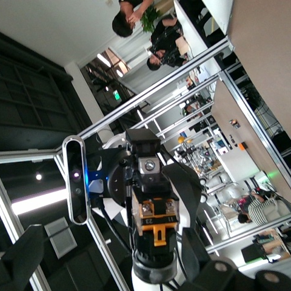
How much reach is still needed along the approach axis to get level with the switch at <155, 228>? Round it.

5 cm ahead.

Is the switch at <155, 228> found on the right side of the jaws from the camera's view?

yep

